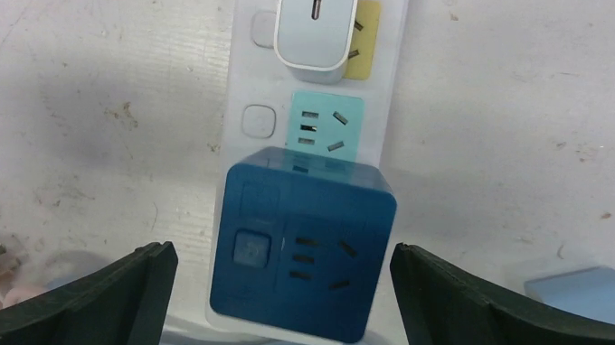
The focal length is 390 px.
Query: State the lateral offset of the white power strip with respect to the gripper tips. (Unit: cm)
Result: Left 1.2 centimeters.
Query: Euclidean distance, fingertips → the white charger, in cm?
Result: About 8.1 centimeters.
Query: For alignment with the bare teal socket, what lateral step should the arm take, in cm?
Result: Right 2.0 centimeters.
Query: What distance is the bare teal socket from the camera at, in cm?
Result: About 18.6 centimeters.
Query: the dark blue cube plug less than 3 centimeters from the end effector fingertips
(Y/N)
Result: Y.
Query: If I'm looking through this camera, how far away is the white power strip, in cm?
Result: About 19.1 centimeters.
